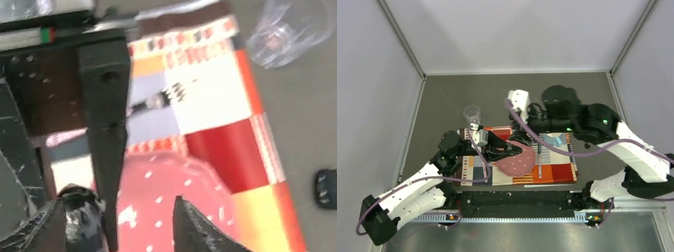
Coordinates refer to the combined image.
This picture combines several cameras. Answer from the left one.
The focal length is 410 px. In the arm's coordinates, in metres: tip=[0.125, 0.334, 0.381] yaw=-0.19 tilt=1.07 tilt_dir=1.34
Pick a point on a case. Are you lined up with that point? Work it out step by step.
Case: at (86, 237)
Spot straight below the gripper: (109, 217)
Offset right in the picture ~ -0.013 m
Offset up in the picture ~ -0.012 m
Picture right, in the arm's axes = (cos(yaw), sin(yaw)) = (cos(-0.19), sin(-0.19)) = (0.982, -0.189)
Picture up, in the arm's axes = (-sin(yaw), cos(yaw)) = (0.189, 0.982)
Move = offset right * picture right + offset up * picture up = -0.013 * (0.982, -0.189) + (-0.012) * (0.189, 0.982) = (-0.015, -0.009) m
New position = tip + move = (0.125, 0.334) + (-0.015, -0.009) = (0.110, 0.325) m
Length of the move = sqrt((-0.015)**2 + (-0.009)**2) = 0.017 m
Lined up (within 0.02 m)? 0.017 < 0.02, so yes
